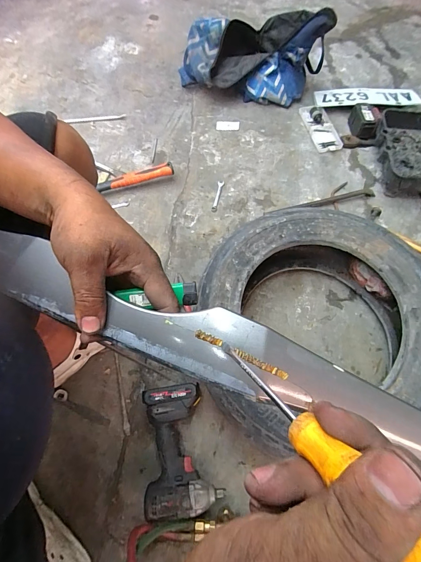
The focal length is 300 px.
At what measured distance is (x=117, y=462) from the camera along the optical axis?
638mm

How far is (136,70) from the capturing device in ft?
4.017

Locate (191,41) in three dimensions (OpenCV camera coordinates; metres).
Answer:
(-0.068, -0.887, 1.089)

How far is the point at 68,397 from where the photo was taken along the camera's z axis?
69.8 cm

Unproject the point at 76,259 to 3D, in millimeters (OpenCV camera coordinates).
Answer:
(-108, -18, 248)

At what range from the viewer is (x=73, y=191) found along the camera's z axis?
27.6 centimetres

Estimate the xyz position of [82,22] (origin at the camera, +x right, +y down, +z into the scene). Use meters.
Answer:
(-0.604, -1.227, 1.417)

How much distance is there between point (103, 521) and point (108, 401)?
211 millimetres

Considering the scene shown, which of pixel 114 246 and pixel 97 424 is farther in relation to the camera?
pixel 97 424

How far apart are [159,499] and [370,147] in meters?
1.181

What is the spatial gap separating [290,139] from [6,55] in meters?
1.214

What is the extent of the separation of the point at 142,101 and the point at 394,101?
962 mm

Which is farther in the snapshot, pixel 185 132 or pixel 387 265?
pixel 185 132

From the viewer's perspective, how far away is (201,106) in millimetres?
1133

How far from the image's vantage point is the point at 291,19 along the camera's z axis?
1031mm

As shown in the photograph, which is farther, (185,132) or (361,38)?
(361,38)

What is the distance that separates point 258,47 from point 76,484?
1476 mm

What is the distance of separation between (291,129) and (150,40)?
78.3 centimetres

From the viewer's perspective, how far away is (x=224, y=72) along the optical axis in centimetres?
106.4

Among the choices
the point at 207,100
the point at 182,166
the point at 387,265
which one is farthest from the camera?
the point at 207,100

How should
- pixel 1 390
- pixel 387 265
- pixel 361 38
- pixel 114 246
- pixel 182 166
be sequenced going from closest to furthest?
pixel 114 246
pixel 1 390
pixel 387 265
pixel 182 166
pixel 361 38

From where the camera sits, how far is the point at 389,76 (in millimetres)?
1239

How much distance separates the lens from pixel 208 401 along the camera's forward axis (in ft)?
2.265
